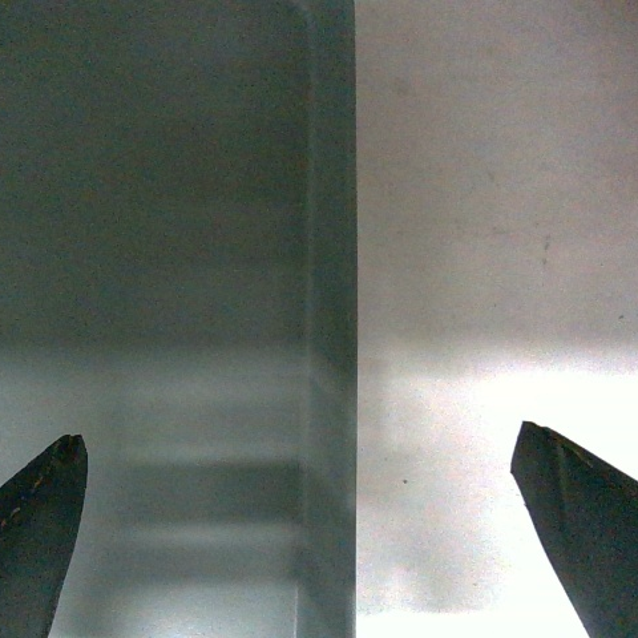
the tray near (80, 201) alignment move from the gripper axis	5.1 centimetres to the left, 3.2 centimetres up
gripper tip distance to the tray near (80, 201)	7.9 centimetres
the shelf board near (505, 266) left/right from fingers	5.3 centimetres to the right
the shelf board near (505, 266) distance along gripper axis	4.4 centimetres
